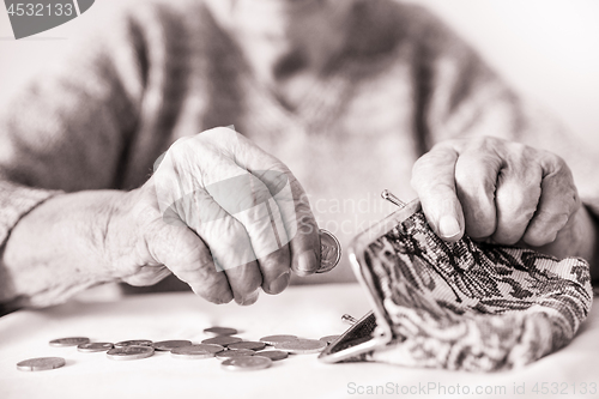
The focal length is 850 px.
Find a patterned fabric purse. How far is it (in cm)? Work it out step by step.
Position in the image: (459, 301)
Edge pixels: (368, 291), (588, 308)
Span in pixels = sqrt((588 - 368)^2 + (308 - 291)^2) = 221 px
True span ≈ 10.0 cm
Depth = focal length * true span / span in pixels = 850 * 10.0 / 221 = 38.5 cm
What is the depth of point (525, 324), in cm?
36.1
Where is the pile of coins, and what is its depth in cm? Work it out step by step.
Position in the image: (192, 351)
Edge pixels: (17, 363), (336, 337)
Span in pixels = sqrt((336 - 17)^2 + (363 - 337)^2) = 320 px
True span ≈ 15.7 cm
Depth = focal length * true span / span in pixels = 850 * 15.7 / 320 = 41.7 cm
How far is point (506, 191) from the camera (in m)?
0.453
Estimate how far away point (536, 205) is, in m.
0.466
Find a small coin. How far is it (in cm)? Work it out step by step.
Position in the image: (302, 346)
Edge pixels: (274, 346), (326, 345)
Span in pixels = sqrt((326 - 274)^2 + (346 - 345)^2) = 52 px
True span ≈ 2.5 cm
Depth = focal length * true span / span in pixels = 850 * 2.5 / 52 = 40.9 cm
